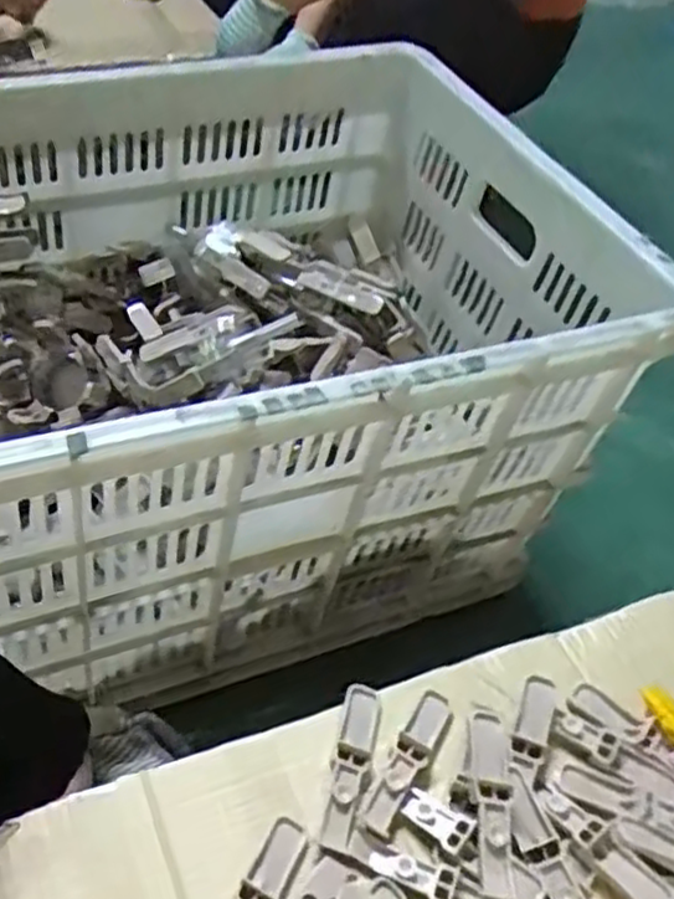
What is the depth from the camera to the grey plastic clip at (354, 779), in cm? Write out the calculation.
Opposite edges: (365, 685), (337, 852)
True size parallel to the image plane ≈ 9.7 cm
Size in pixels = √((365 − 337)² + (852 − 685)²) = 169 px
Focal length ≈ 830 px
Depth = focal length × true size ÷ size in pixels = 830 × 9.7 ÷ 169 = 47.6 cm
